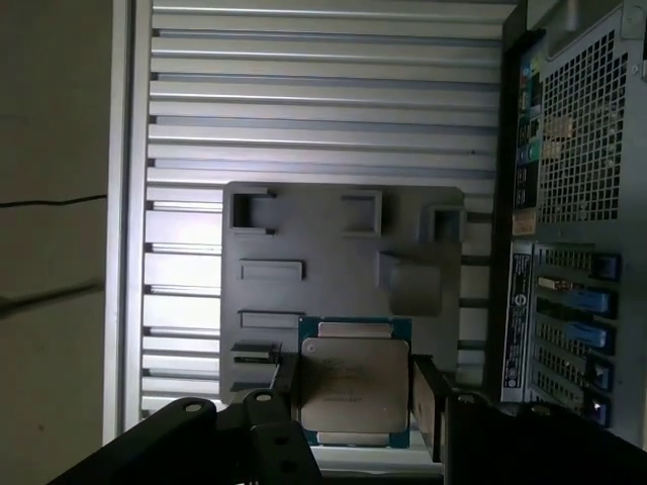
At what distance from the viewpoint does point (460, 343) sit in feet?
1.214

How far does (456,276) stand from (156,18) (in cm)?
36.5

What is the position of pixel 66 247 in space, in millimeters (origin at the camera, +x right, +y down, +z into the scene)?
(-795, -1, 1218)

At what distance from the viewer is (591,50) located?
251 mm

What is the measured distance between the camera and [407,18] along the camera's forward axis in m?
0.361

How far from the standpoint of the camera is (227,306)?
36.6cm

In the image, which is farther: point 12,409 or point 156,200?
point 12,409

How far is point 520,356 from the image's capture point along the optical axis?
0.348 m

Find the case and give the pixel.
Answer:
[575,152]

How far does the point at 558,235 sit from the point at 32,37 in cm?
153.1

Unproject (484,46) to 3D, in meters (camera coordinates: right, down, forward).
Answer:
(0.145, -0.182, 0.360)

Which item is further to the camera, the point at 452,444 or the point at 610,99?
the point at 610,99

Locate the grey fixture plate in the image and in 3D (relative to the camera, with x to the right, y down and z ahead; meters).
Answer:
(333,227), at (0.008, -0.018, 0.363)

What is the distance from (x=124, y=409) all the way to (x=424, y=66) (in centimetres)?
42.8

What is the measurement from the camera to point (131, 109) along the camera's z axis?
0.375 m

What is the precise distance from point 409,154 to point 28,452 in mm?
1541

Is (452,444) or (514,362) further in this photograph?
(514,362)

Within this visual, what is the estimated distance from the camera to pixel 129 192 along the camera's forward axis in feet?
1.225

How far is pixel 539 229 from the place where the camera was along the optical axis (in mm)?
301
